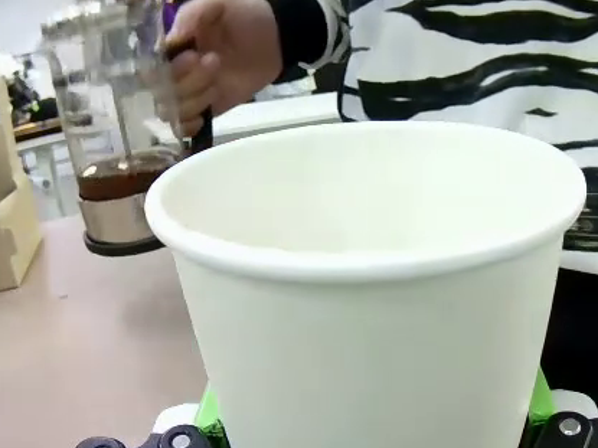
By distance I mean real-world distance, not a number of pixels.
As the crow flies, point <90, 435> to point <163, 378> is 7 centimetres.
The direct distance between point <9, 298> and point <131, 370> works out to 24 centimetres.
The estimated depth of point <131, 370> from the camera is 35 centimetres.
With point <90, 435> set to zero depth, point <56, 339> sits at 12 centimetres.
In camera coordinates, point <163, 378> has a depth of 34 centimetres.
